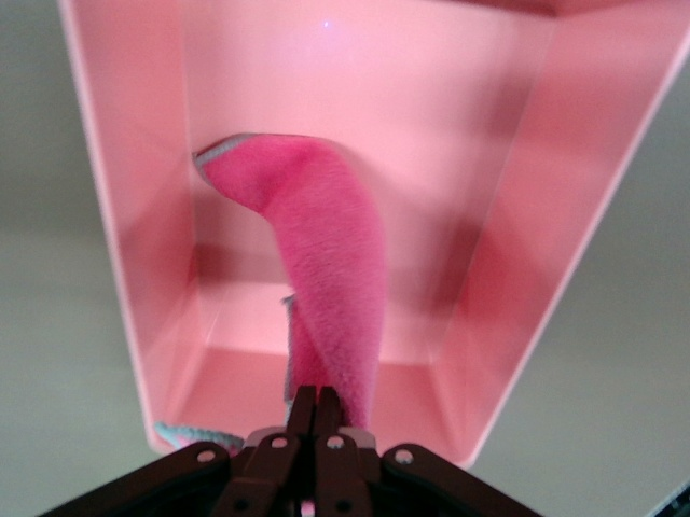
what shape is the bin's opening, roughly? Roughly rectangular
I'd like the distance from the camera to the cloth near (329,260). In mm, please. Tell me briefly. 190 mm, roughly.
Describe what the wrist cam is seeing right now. A black gripper is at the bottom of the view, with a bright pink fuzzy cloth with grey edging at its fingertips. Behind the cloth is an empty-looking light pink bin with smooth sides, set against a plain grey-green surface.
how far the bin near (529,215) from the cloth near (329,260)
In mm, please. Tell me briefly. About 145 mm apart.
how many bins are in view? There is one bin in view.
